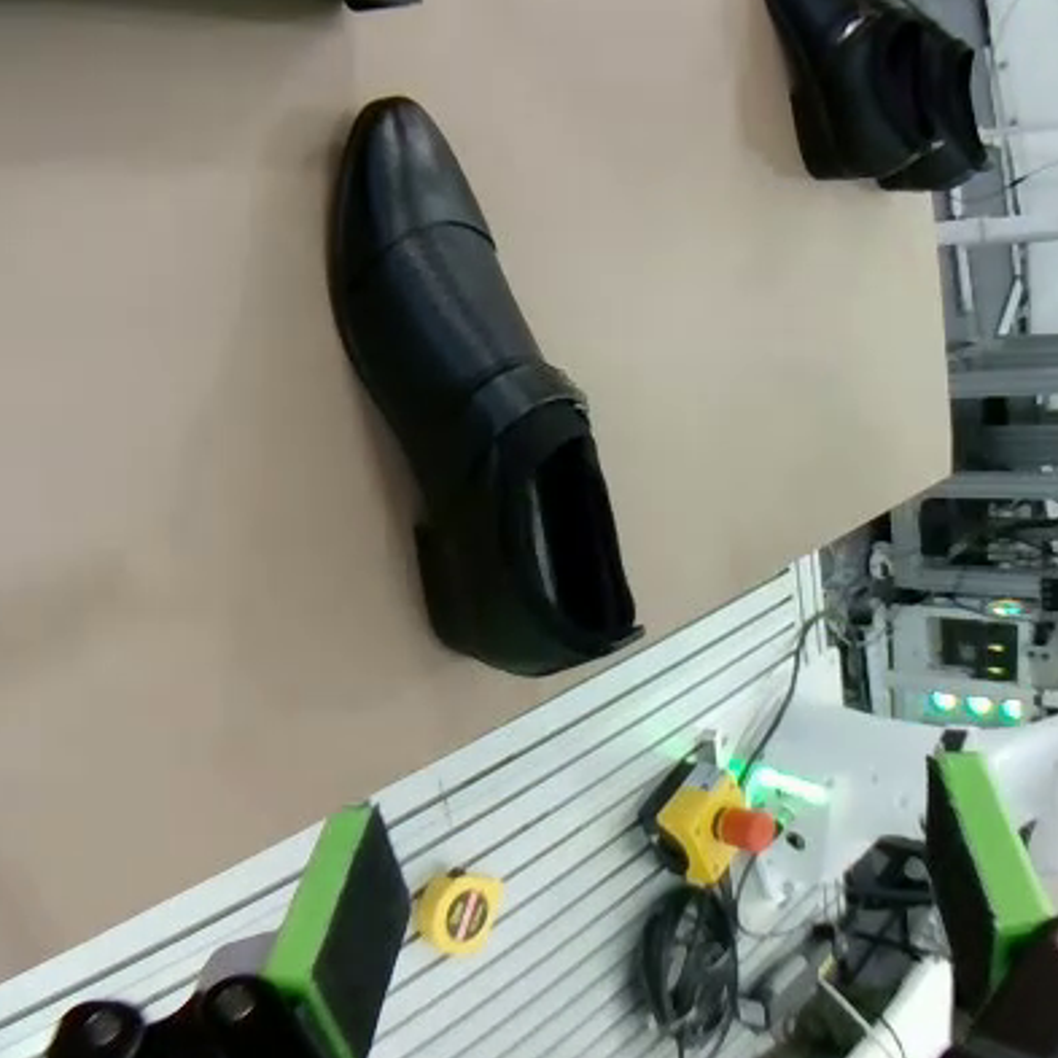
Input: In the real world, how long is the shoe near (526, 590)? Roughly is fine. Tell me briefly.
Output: Estimated 26 cm.
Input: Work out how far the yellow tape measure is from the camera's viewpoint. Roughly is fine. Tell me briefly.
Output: Somewhere near 65 cm.
